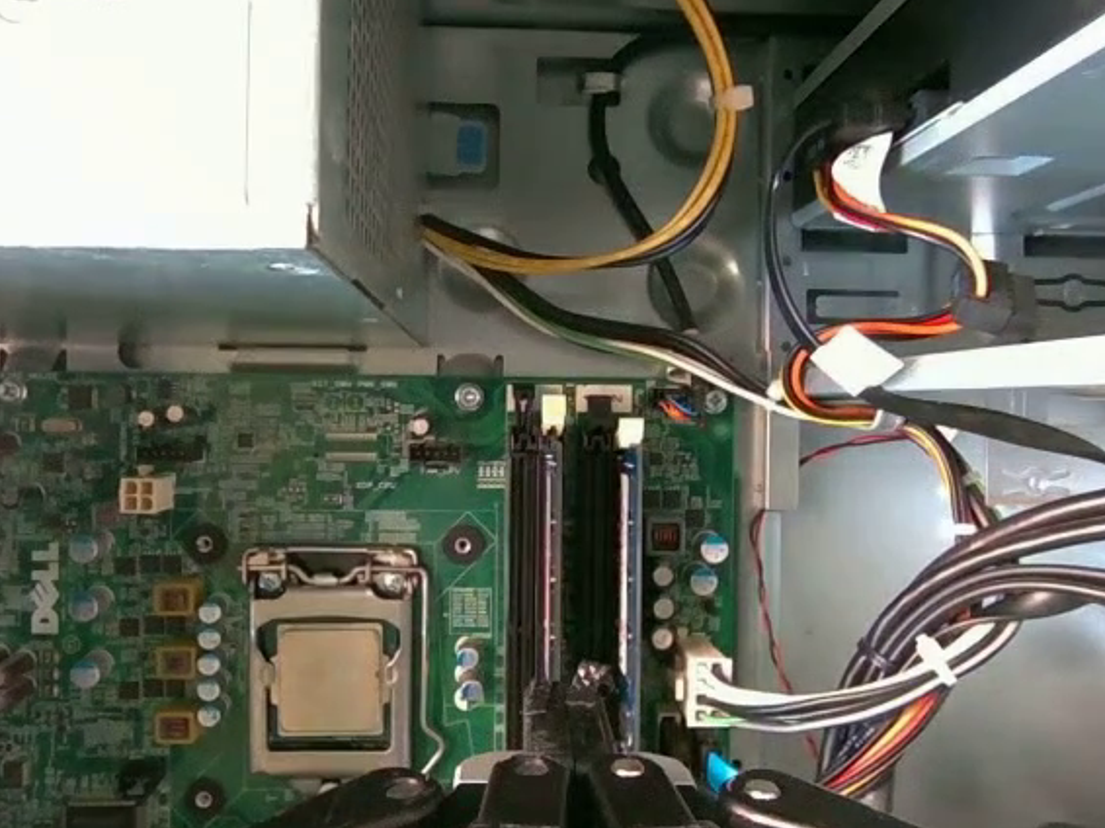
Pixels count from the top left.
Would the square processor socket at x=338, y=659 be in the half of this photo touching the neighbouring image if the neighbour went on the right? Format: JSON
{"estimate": "no"}

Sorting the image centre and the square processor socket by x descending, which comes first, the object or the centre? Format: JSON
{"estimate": "the centre"}

